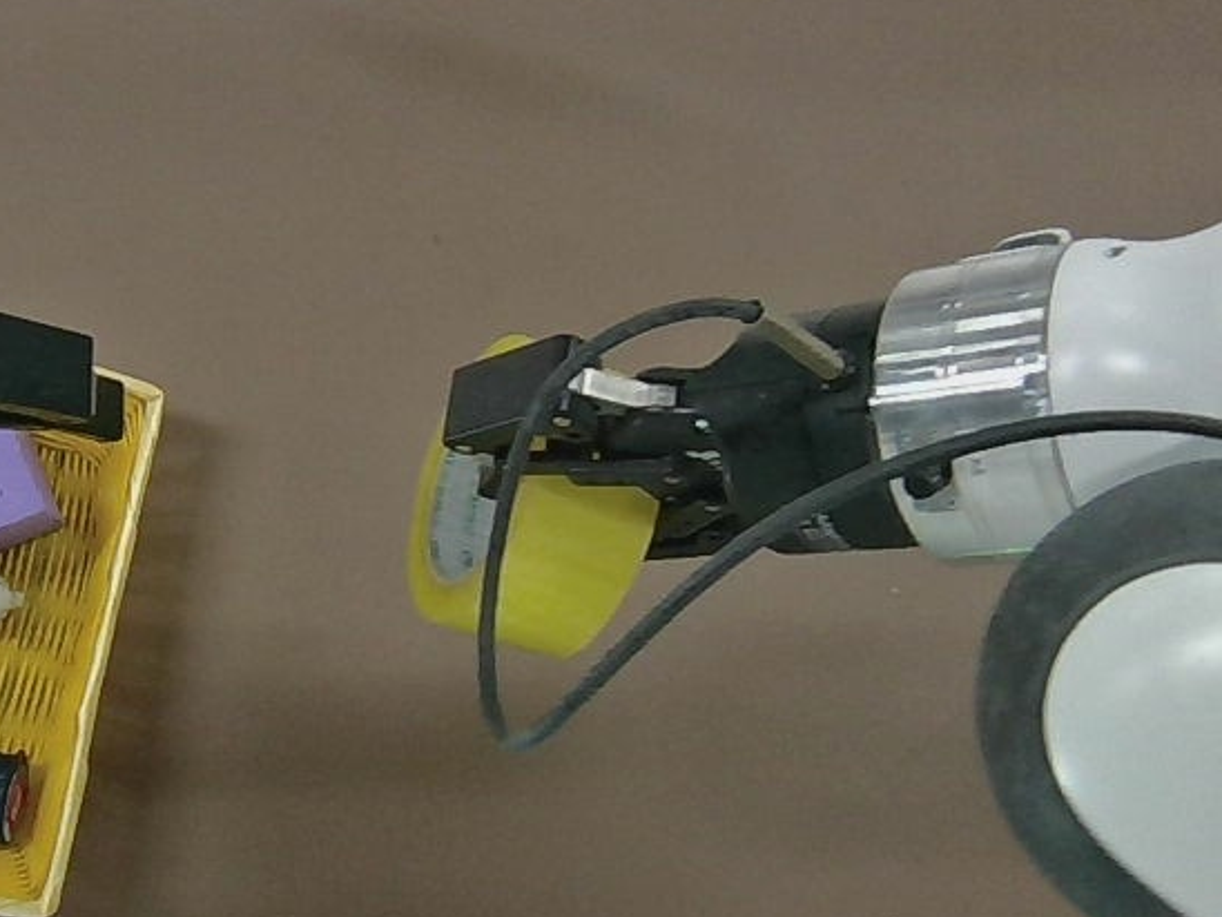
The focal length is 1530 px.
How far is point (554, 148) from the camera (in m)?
0.917
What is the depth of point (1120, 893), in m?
0.297
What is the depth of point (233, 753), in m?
0.858
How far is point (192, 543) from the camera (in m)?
0.882
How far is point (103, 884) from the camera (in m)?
0.851
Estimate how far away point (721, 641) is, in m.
0.874
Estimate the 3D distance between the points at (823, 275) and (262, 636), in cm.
39.0
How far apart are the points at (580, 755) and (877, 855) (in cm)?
17.5
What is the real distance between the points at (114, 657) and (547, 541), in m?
0.381
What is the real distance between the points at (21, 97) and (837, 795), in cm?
62.7
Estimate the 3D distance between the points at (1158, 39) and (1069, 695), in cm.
77.2
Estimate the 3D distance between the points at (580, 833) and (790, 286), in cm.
34.0
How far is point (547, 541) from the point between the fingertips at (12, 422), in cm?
20.5
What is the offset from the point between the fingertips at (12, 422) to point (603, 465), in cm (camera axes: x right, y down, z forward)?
21.3, 1.8, -6.8
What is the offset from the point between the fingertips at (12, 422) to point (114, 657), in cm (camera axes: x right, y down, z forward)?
-1.9, 11.1, 27.0
